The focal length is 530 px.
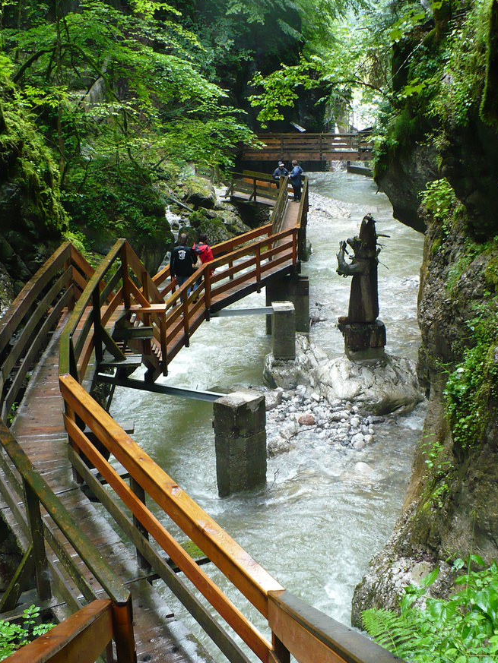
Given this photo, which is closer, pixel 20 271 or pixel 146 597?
pixel 146 597

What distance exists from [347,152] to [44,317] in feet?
82.2

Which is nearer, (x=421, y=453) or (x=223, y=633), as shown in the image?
(x=223, y=633)

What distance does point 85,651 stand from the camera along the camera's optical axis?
141 cm

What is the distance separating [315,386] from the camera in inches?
454

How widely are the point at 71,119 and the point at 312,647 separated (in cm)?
1451

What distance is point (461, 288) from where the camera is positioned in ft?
20.3

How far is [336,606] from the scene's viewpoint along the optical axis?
586cm

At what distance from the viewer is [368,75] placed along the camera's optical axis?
16.5 metres

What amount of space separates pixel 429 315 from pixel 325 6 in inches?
1060

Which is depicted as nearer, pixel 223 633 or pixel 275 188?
pixel 223 633

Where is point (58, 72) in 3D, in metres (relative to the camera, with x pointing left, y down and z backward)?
(4.51, -6.14, -12.85)

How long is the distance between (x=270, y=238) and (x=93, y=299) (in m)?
7.64

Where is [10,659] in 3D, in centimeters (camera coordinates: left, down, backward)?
(46, 64, -106)

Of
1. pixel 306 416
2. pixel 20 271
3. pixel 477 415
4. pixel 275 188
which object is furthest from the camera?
pixel 275 188

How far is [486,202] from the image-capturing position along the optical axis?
5961 millimetres

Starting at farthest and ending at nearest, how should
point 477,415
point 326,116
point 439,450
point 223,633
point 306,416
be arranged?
point 326,116
point 306,416
point 439,450
point 477,415
point 223,633

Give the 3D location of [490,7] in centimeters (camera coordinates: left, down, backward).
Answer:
(-185, -248, -403)

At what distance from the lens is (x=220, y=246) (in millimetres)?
12669

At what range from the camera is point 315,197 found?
29.5 m

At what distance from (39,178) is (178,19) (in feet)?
66.2

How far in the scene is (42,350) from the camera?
712cm

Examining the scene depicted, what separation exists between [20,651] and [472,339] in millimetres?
5396
